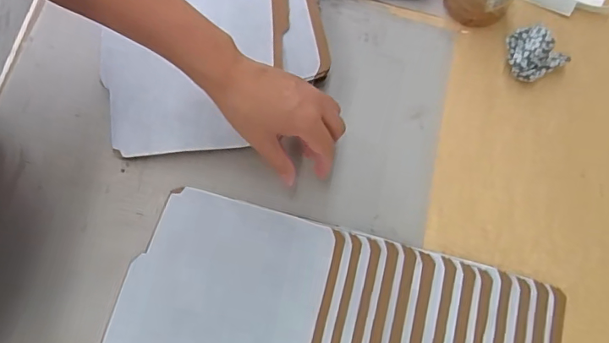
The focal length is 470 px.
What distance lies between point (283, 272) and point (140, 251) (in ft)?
0.443

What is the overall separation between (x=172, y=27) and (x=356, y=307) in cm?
28.0

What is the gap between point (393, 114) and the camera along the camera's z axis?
1.589 ft

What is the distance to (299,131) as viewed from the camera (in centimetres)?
38.9

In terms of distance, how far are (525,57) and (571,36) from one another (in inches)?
3.35

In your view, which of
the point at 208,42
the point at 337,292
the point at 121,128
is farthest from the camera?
the point at 121,128

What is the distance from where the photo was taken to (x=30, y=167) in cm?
46.3

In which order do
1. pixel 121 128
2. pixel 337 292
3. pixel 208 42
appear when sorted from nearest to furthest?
pixel 208 42
pixel 337 292
pixel 121 128

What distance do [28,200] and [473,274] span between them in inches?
16.74

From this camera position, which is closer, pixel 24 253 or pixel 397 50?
pixel 24 253

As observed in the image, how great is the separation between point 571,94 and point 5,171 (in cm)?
57.3

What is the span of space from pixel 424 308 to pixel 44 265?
34.8 cm

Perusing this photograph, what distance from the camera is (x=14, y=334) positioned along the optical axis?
41.6 cm

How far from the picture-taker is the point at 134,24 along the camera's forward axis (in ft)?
1.110

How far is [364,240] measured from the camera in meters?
0.436

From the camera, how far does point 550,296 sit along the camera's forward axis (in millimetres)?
429

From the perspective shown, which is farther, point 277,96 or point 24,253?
point 24,253

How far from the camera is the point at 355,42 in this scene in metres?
0.507

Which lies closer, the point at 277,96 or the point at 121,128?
the point at 277,96

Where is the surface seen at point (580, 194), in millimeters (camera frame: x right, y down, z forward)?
(265, 22, 459)

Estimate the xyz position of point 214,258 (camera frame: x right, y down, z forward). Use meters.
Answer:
(-0.083, 0.081, 0.436)

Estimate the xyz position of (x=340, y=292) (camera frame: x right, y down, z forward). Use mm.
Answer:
(32, 109, 425)

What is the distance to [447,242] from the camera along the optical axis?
447mm
